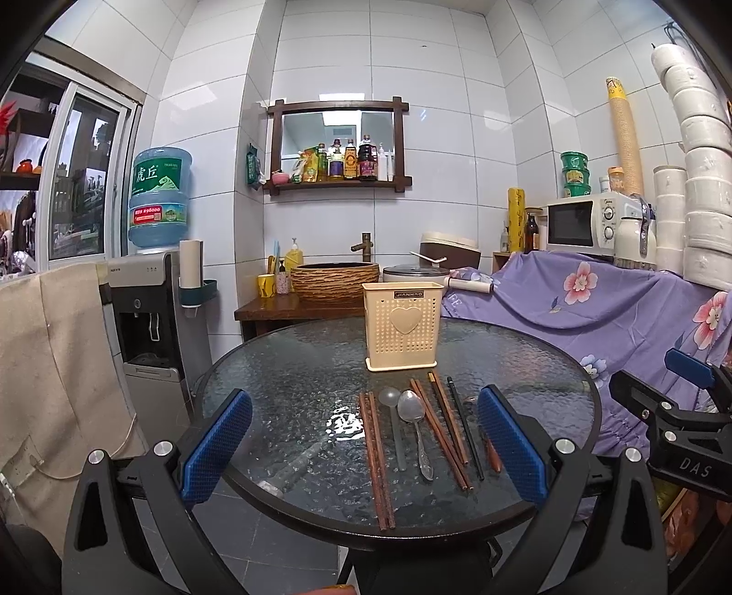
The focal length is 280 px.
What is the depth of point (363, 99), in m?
1.268
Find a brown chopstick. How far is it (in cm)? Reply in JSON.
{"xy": [448, 414], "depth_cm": 35.6}
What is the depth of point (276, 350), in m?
0.618
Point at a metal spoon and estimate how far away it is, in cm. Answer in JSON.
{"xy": [410, 408], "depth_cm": 36.1}
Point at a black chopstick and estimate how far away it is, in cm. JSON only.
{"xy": [451, 385], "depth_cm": 43.4}
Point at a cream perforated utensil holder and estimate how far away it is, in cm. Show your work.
Position in the image: (402, 312)
Endpoints: (366, 327), (438, 324)
Size in pixels = √((438 − 366)² + (327 − 324)²) = 72 px
Actual size ≈ 13.4 cm
Depth = focal length × actual size / size in pixels = 280 × 13.4 / 72 = 52.1 cm
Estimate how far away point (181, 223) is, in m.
0.876
